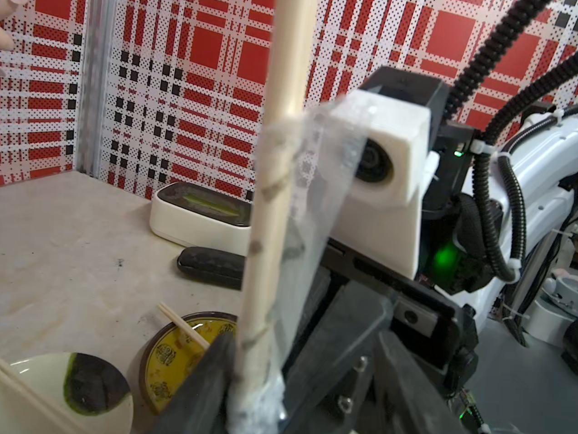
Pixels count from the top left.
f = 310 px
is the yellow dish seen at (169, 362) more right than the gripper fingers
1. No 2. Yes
1. No
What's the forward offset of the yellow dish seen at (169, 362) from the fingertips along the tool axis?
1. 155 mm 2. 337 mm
1. 155 mm
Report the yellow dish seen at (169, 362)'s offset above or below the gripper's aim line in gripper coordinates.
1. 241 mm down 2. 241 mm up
1. 241 mm down
